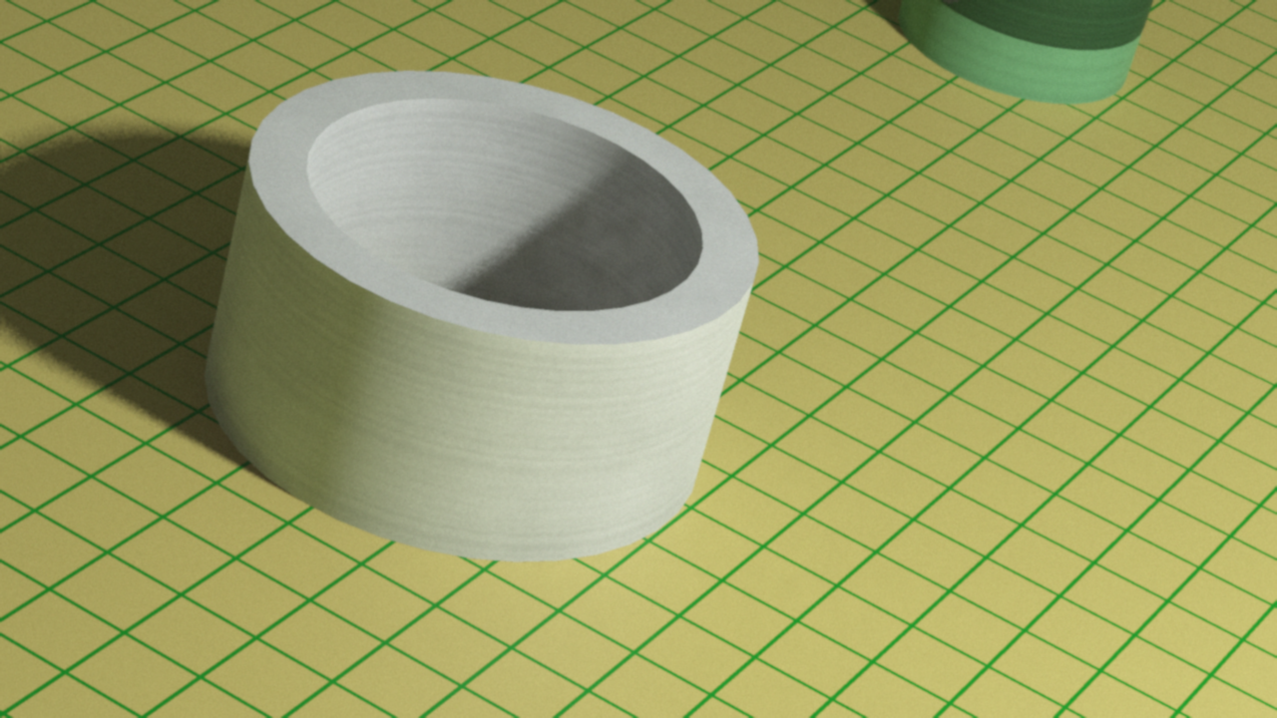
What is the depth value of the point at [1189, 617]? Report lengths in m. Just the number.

0.723

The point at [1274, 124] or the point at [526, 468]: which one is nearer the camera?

point at [526, 468]

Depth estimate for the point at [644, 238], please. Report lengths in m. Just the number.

0.730

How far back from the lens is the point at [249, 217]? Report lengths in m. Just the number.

0.684

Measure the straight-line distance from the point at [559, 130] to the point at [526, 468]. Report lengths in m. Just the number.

0.088

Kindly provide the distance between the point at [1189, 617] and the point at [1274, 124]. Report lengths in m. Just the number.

0.233

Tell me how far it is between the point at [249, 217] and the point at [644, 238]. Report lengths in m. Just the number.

0.086

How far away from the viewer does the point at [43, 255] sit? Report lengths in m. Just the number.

0.737

